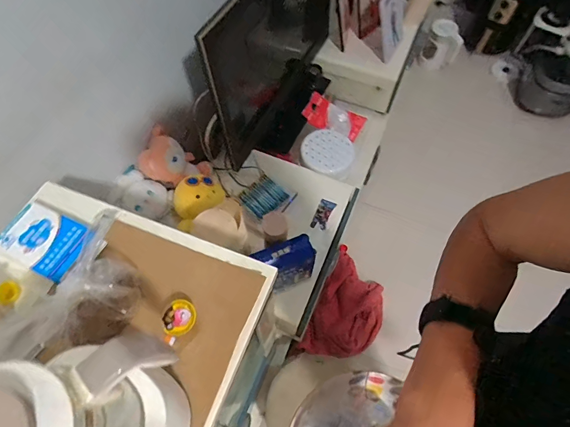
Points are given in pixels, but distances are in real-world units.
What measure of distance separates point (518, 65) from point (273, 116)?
1.36 metres

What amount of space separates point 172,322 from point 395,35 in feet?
4.72

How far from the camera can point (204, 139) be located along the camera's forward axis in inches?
48.55

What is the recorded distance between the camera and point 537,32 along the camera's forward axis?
68.79 inches

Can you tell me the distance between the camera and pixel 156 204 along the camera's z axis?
39.99 inches

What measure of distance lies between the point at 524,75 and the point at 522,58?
80 millimetres

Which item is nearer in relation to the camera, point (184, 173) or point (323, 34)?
point (184, 173)

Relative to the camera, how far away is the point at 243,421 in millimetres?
1045

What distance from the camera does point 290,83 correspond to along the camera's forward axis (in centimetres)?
141.8

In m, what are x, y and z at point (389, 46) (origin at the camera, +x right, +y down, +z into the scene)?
(0.438, -0.699, 1.517)

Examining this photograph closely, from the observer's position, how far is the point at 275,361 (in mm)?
1141

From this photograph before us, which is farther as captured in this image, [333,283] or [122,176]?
[333,283]

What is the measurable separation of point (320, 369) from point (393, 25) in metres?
1.26

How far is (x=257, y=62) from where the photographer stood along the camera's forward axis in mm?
1357

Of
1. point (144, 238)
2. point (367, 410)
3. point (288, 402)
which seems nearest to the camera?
point (367, 410)

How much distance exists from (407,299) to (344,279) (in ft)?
0.81

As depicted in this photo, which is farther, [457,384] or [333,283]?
[333,283]

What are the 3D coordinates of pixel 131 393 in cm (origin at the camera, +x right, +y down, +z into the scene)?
(-16.4, 19.4, 38.9)

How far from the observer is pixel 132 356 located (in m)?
0.32

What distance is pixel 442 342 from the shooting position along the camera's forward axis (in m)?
0.29

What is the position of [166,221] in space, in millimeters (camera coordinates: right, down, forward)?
(-334, 23, 1019)

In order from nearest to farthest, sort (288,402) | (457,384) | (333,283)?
(457,384) < (288,402) < (333,283)

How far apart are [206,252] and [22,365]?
0.29 metres
